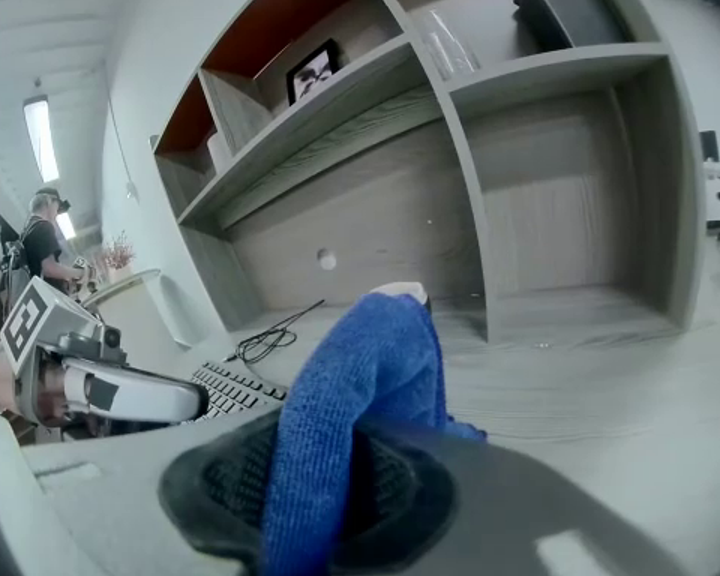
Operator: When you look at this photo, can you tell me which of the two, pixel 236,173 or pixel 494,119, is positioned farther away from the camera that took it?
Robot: pixel 236,173
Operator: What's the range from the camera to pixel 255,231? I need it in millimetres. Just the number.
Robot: 543
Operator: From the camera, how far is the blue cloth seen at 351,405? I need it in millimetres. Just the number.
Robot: 79
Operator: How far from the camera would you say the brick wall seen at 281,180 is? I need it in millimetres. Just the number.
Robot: not in this picture
